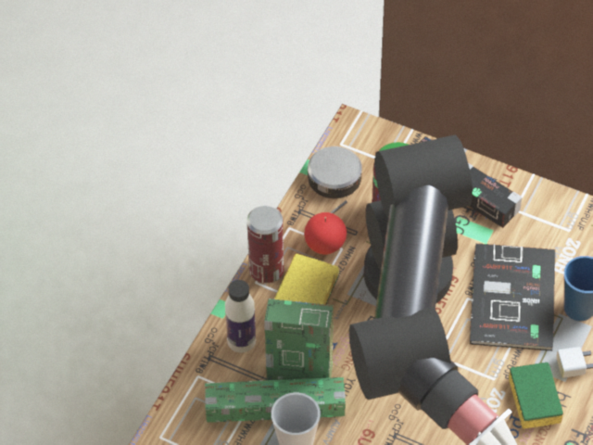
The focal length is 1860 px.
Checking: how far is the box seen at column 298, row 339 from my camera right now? ~261 cm
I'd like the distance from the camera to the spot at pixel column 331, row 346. ~265 cm
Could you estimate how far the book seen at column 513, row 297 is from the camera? ~279 cm
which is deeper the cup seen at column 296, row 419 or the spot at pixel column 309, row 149 the spot at pixel column 309, row 149
